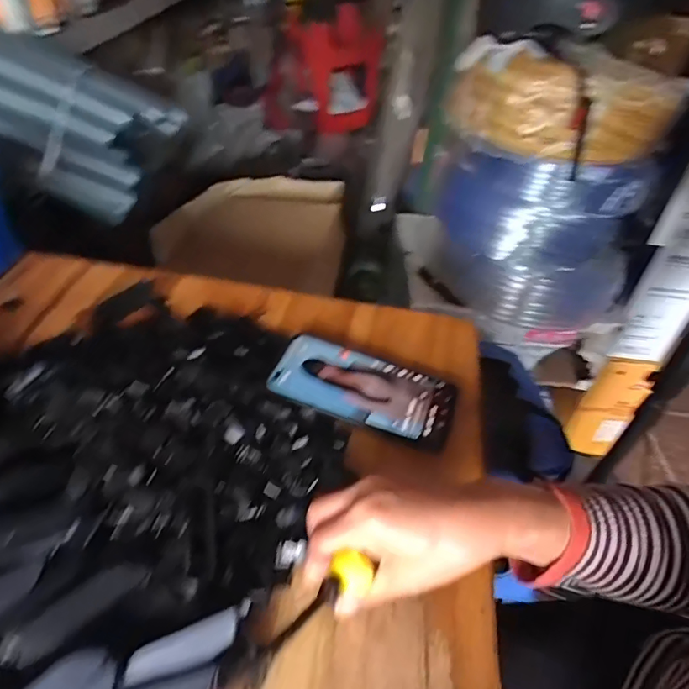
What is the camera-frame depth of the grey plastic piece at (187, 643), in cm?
27.1
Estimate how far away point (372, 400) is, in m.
0.441
